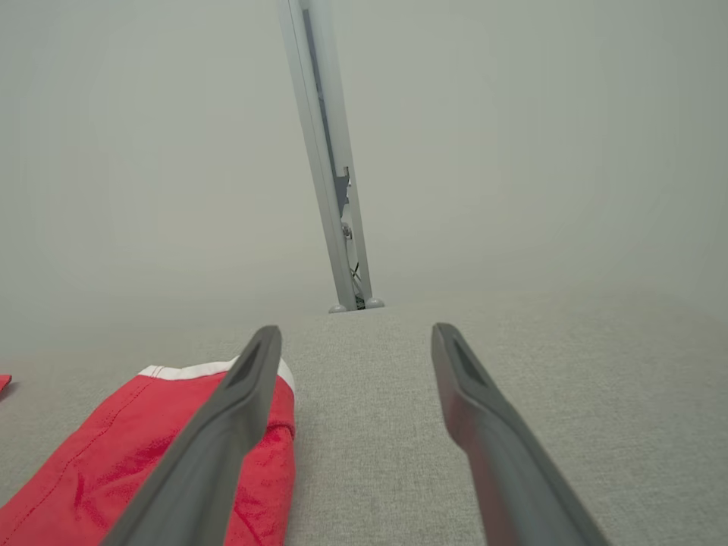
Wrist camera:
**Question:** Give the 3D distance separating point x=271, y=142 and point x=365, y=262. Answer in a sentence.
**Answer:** My estimate is 27.6 cm.

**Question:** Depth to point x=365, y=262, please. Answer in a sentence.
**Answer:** The depth is 73.2 cm.

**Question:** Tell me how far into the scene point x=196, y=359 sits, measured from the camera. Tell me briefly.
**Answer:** 39.0 cm or so.

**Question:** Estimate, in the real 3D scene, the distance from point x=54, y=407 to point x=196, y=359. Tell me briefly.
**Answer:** Estimated: 13.3 cm.

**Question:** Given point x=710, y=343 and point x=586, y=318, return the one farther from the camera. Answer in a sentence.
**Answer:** Point x=586, y=318, it's more distant.

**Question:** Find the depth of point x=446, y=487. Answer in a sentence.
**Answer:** It's roughly 21.3 cm from the lens.

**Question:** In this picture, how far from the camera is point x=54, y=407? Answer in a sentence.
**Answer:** It's roughly 33.7 cm from the lens.

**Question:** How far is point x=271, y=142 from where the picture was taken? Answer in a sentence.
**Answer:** I'd estimate 63.5 cm.

